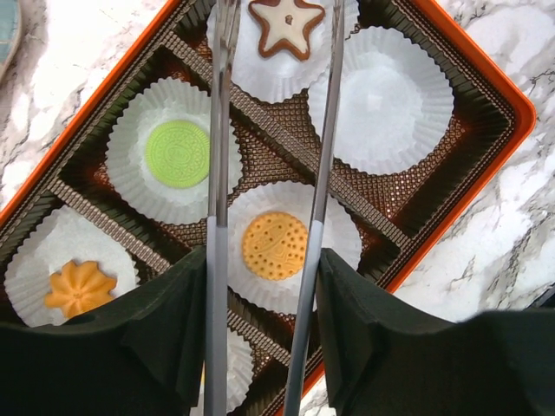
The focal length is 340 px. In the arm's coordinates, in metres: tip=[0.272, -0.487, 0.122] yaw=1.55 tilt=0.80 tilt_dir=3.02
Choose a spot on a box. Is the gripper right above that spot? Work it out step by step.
Box: at (518, 97)
Spot straight below the gripper: (258, 229)
Error right in the image ~ 0.149 m
Error up in the image ~ 0.080 m
Image right, in the arm's axes = (cos(yaw), sin(yaw)) = (cos(1.55), sin(1.55)) = (0.021, 1.000)
Image up, in the arm's axes = (-sin(yaw), cos(yaw)) = (-1.000, 0.021)
Move = error right * image right + error up * image up = 0.149 * (0.021, 1.000) + 0.080 * (-1.000, 0.021) = (-0.077, 0.151) m
New position = tip + move = (0.272, -0.487) + (-0.077, 0.151) = (0.195, -0.336) m
Length of the move = sqrt((-0.077)**2 + 0.151**2) = 0.169 m
Lined up (within 0.02 m)? 0.169 >= 0.02, so no
